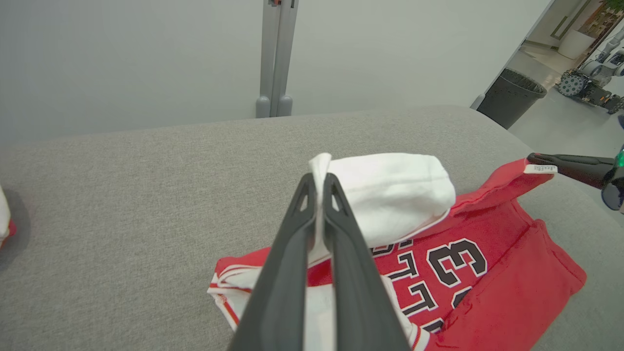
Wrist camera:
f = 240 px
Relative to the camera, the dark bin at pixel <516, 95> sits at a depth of 107.7 centimetres.
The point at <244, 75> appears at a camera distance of 60.5 centimetres.
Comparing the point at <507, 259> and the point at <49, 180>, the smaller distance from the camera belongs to the point at <49, 180>.
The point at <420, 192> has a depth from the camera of 13.8 centimetres.
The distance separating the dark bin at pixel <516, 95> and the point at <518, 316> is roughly 123.1 centimetres.
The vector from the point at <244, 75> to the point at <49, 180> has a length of 45.7 centimetres.
